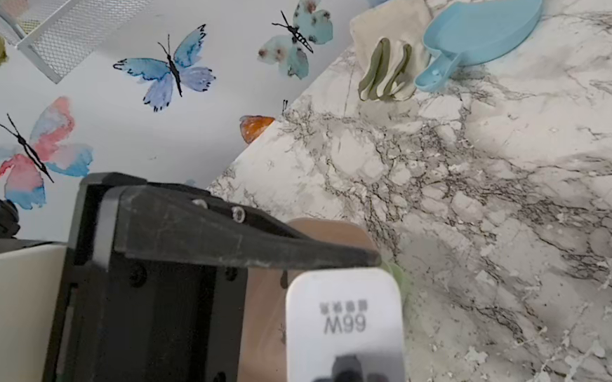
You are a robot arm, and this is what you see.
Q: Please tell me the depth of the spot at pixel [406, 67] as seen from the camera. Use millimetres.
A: 585 mm
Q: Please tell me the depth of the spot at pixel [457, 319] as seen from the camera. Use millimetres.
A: 376 mm
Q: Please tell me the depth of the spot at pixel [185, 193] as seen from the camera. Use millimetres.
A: 146 mm
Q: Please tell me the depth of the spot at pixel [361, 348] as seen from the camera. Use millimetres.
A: 104 mm
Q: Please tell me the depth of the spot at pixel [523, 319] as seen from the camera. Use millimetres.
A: 346 mm
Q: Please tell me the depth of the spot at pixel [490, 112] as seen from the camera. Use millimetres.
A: 485 mm
